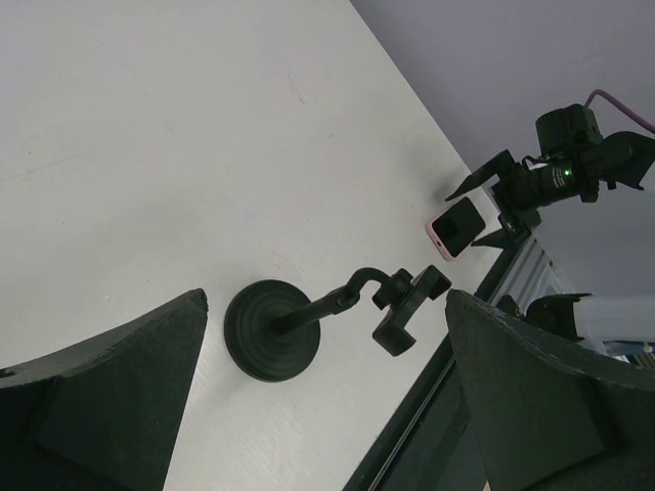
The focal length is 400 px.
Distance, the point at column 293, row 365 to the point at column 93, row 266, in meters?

The real-world distance between the point at column 293, row 365 and the point at column 93, row 266 is approximately 0.221 meters.

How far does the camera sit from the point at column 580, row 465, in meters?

The z-distance from the camera to the point at column 580, row 465 is 0.071 meters.

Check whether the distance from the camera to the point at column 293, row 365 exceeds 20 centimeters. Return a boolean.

True

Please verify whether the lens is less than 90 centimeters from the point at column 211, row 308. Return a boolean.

True

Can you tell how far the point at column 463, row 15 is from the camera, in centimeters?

The point at column 463, row 15 has a depth from the camera of 72.4 centimeters.

